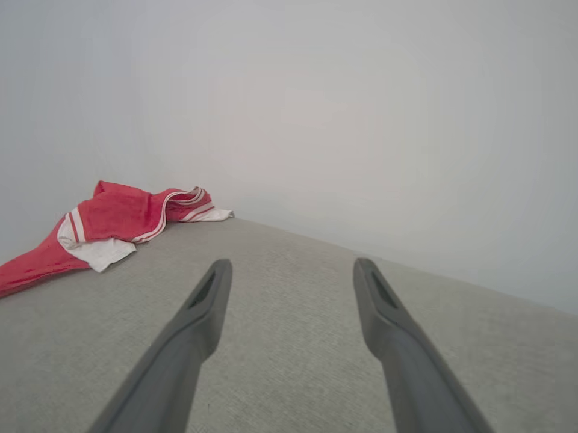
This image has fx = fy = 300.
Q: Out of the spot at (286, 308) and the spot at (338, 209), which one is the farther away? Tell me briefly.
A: That would be the spot at (338, 209).
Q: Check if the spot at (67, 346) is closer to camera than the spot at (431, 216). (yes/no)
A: Yes
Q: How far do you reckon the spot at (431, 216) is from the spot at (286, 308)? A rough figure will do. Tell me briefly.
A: Somewhere around 31cm.
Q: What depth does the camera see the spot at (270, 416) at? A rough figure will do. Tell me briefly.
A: 21cm, roughly.
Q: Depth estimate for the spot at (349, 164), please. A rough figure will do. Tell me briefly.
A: Somewhere near 53cm.
